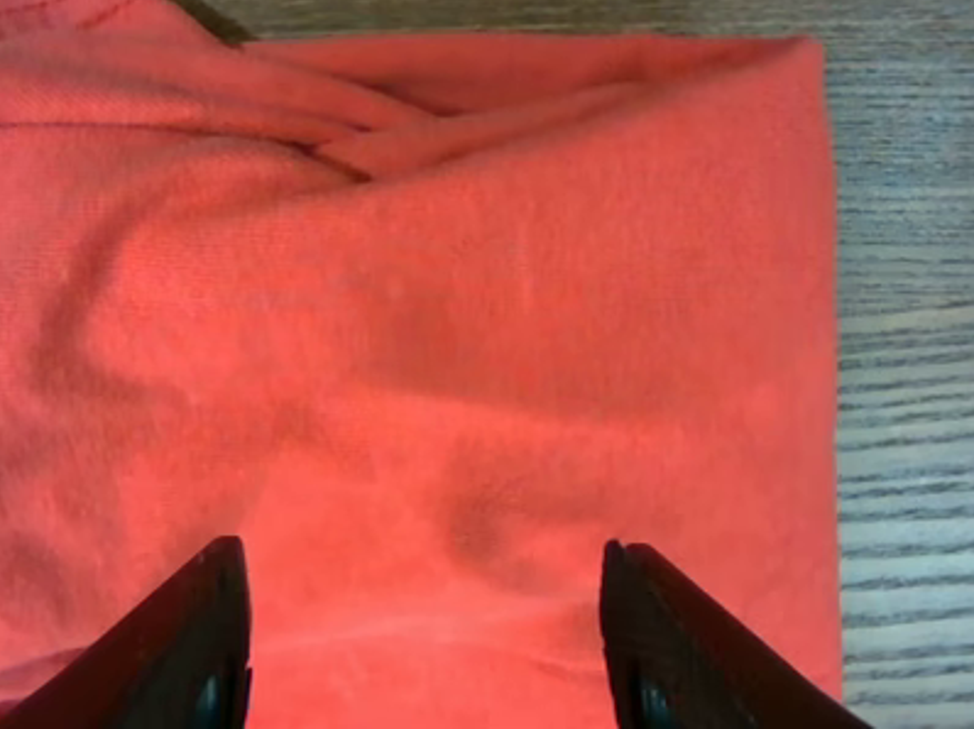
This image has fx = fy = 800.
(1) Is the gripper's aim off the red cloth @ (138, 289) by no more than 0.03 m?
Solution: no
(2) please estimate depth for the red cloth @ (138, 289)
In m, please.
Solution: approximately 0.134 m
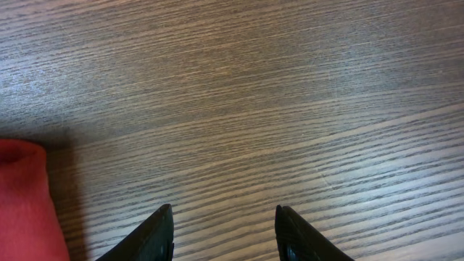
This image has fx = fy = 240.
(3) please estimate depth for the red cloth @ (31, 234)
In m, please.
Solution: approximately 0.138 m
